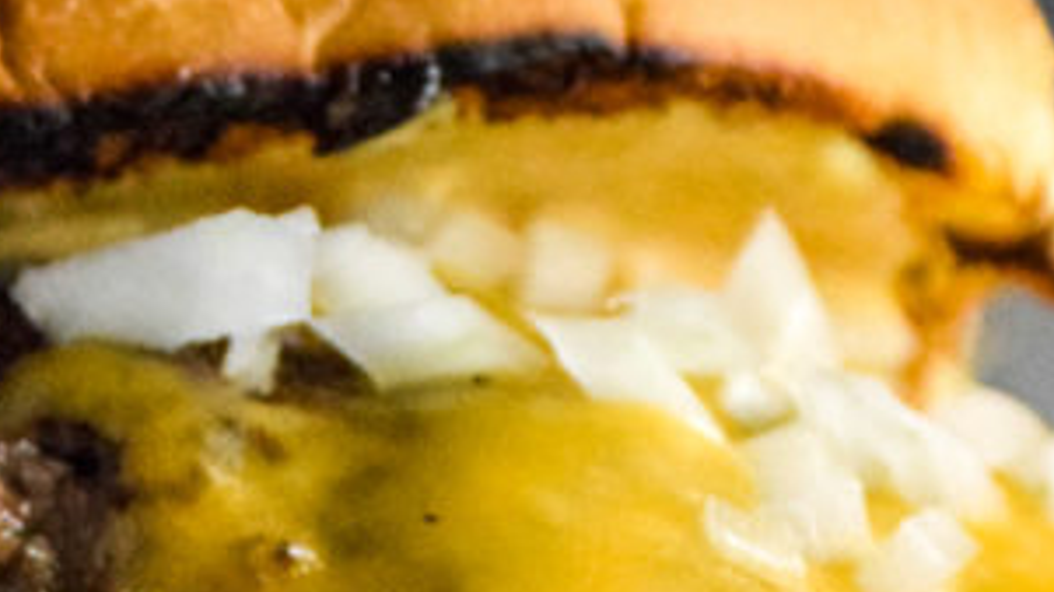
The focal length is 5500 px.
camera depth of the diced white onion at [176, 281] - 28.1cm.
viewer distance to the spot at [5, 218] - 28.4cm.
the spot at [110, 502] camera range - 27.9cm.
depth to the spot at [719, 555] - 27.4cm.
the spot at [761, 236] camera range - 29.4cm.
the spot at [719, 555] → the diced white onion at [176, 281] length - 3.1cm.
